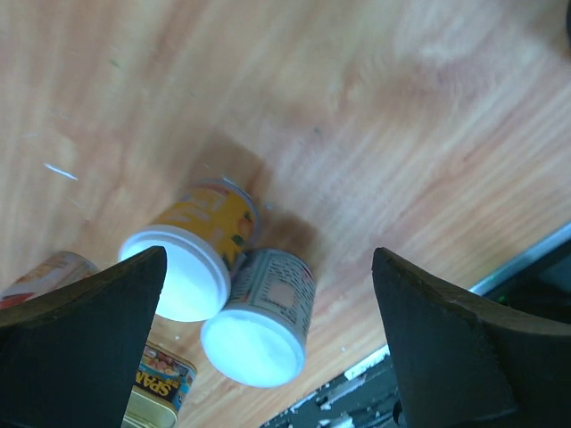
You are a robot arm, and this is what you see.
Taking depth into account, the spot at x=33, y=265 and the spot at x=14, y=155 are 12 centimeters apart.
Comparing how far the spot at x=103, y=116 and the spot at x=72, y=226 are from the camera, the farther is the spot at x=72, y=226.
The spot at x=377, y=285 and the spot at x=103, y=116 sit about 21 centimeters from each other.
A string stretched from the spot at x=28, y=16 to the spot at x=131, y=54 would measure 7 centimeters.
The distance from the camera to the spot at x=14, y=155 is 28 centimeters.
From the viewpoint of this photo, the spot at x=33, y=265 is 34 centimeters away.
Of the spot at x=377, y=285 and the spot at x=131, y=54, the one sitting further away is the spot at x=131, y=54.
